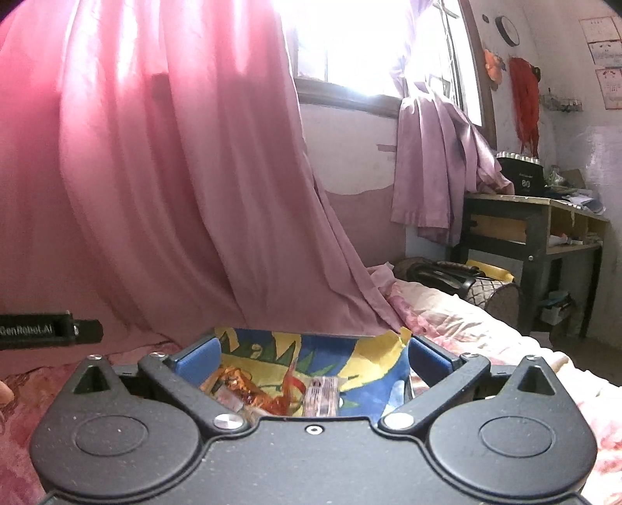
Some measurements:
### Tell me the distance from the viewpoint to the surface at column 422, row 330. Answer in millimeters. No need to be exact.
506 mm

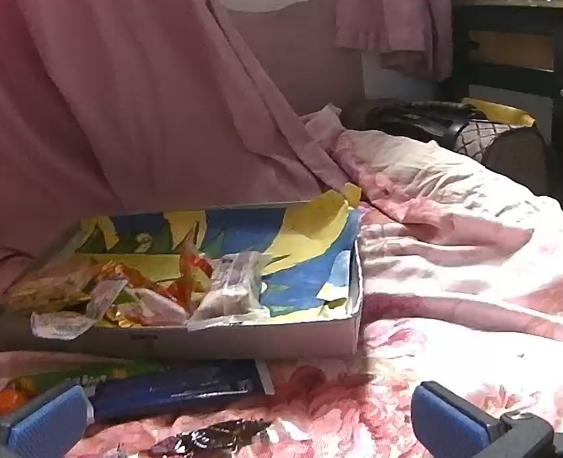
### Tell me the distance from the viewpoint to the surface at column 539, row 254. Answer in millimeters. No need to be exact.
449 mm

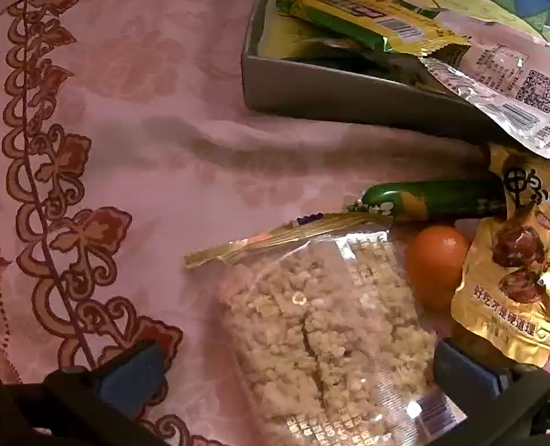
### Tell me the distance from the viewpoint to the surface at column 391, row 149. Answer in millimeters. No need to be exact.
195 mm

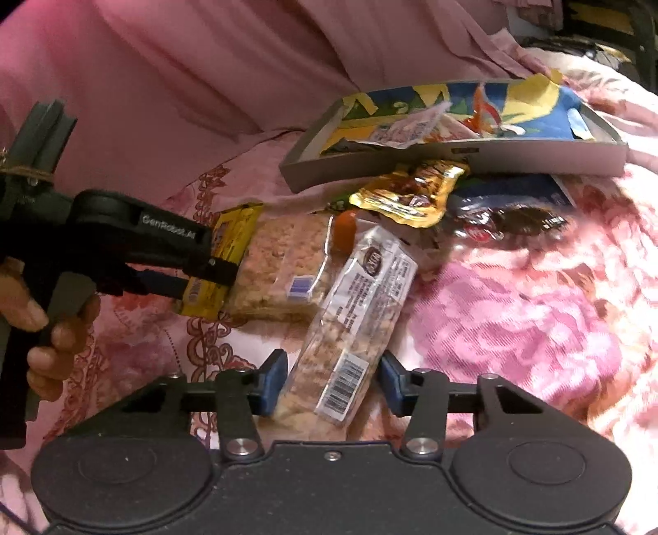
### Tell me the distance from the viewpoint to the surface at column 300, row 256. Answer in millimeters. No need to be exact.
226 mm

